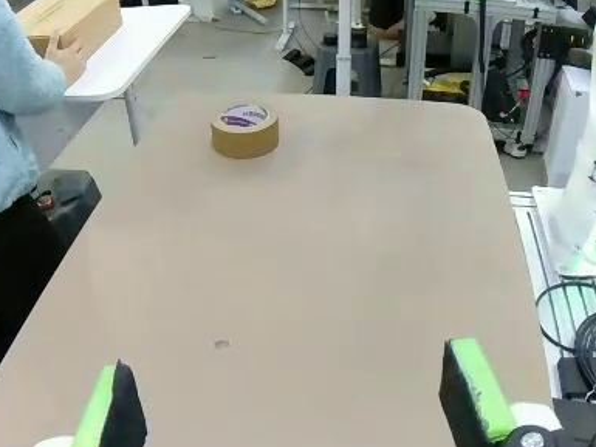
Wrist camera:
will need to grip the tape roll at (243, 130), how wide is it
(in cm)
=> 10.4 cm.
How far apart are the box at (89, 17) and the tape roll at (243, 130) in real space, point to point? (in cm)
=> 67.6 cm.
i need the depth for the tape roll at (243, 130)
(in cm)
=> 85.2 cm.
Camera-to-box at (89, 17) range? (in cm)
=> 128.9 cm.
